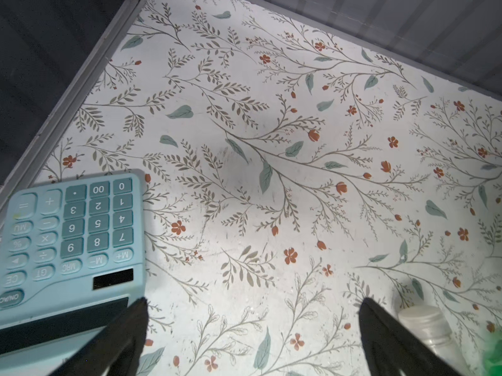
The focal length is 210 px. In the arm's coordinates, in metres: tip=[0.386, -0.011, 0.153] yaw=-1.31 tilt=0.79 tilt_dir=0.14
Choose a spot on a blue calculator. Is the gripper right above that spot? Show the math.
Blue calculator: at (69, 273)
Where the gripper would land: (233, 285)
Offset right in the image ~ -0.145 m
Offset up in the image ~ 0.014 m
Image right, in the arm's axes = (cos(yaw), sin(yaw)) = (cos(-1.31), sin(-1.31)) = (0.258, -0.966)
Image up, in the arm's axes = (-sin(yaw), cos(yaw)) = (0.966, 0.258)
Move = offset right * image right + offset up * image up = -0.145 * (0.258, -0.966) + 0.014 * (0.966, 0.258) = (-0.024, 0.144) m
Goal = tip + move = (0.386, -0.011) + (-0.024, 0.144) = (0.362, 0.133) m
Length of the move = sqrt((-0.024)**2 + 0.144**2) = 0.146 m
Lined up (within 0.02 m)? 0.146 >= 0.02, so no
